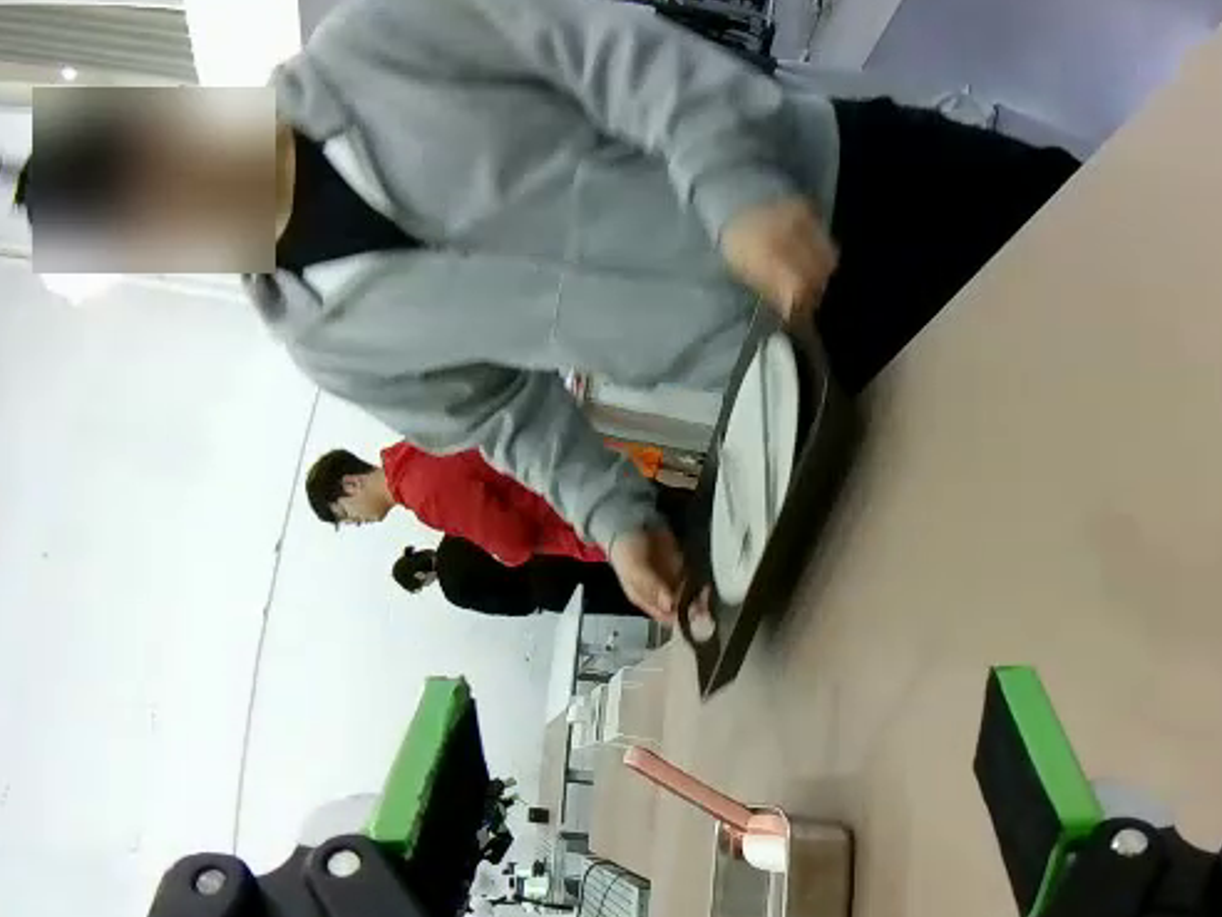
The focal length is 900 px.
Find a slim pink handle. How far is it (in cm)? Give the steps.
Pixel: (674, 779)
Endpoints: (626, 752), (749, 823)
Apparent size = sqrt((749 - 626)^2 + (823 - 752)^2) = 142 px
Real size ≈ 10.9 cm
Depth = focal length * real size / apparent size = 900 * 10.9 / 142 = 69.1 cm
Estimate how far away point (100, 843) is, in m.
3.781
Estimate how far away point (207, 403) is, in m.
4.633
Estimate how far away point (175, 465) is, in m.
4.483
